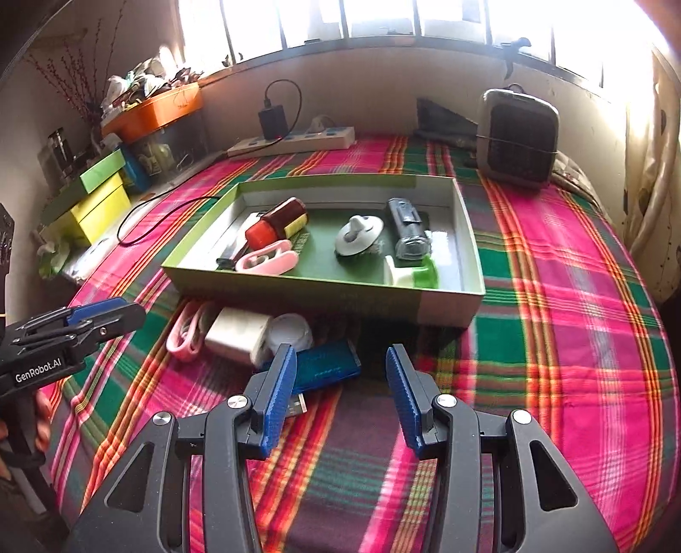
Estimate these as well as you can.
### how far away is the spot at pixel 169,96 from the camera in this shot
365 millimetres

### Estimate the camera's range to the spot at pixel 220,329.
155 millimetres

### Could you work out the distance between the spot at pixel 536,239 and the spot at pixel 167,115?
682 millimetres

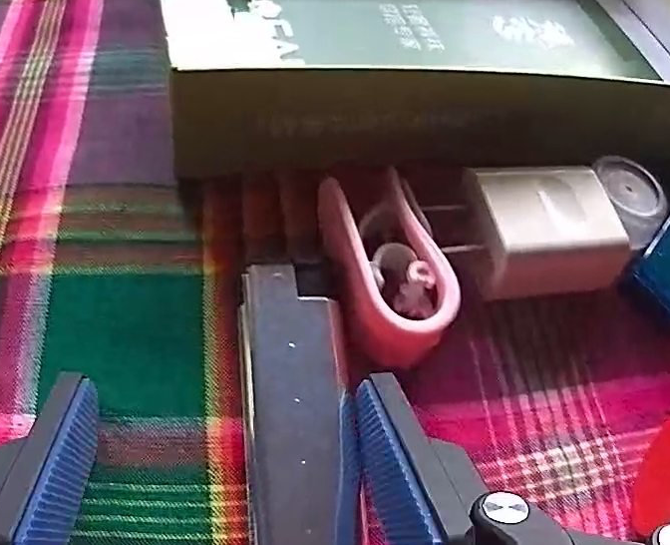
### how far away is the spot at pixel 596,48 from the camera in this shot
241 millimetres

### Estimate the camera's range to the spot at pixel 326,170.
165 millimetres

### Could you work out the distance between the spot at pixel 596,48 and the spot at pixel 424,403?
190 millimetres

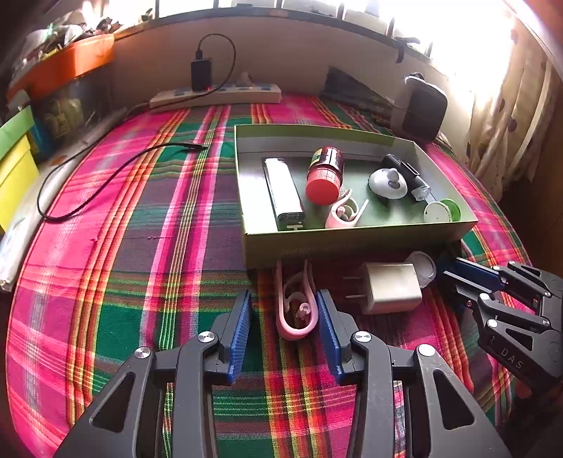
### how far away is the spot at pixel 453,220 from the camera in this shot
169 millimetres

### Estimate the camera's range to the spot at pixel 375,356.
63 millimetres

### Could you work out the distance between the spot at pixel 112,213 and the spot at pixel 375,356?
220 millimetres

